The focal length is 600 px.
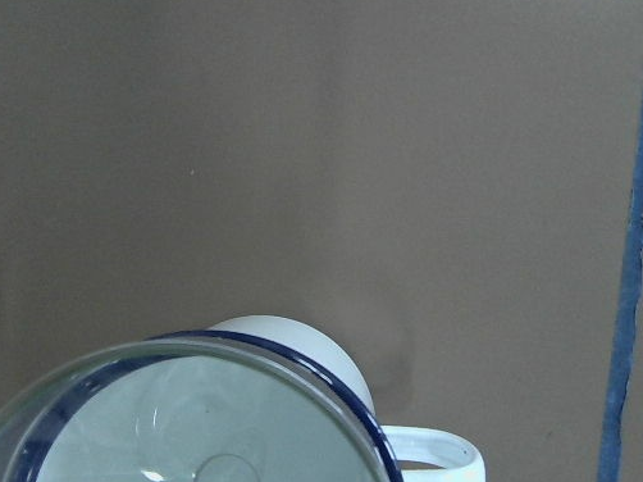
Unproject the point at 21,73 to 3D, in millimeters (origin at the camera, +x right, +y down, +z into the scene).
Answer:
(-131, -73, 266)

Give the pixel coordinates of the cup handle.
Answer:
(441, 465)

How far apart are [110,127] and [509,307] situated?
0.625 ft

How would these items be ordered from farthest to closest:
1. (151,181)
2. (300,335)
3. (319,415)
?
1. (151,181)
2. (300,335)
3. (319,415)

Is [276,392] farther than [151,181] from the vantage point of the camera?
No

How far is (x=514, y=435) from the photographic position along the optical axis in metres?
0.256

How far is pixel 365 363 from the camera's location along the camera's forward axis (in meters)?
0.259

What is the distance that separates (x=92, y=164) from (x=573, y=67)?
215 millimetres

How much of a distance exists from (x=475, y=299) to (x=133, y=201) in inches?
6.09

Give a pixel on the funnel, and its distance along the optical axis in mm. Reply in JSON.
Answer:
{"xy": [190, 458], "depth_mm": 194}

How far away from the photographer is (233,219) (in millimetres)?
262

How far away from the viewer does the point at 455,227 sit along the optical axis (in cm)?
25.8

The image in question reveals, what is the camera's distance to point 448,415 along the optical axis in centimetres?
25.8

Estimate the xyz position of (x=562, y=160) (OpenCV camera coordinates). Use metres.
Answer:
(0.106, -0.035, 0.255)

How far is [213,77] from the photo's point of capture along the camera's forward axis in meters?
0.263

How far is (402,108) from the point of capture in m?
0.259

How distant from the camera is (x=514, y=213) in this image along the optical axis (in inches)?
10.10

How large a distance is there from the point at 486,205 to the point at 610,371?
9.1 cm

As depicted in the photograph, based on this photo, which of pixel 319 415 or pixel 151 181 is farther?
pixel 151 181
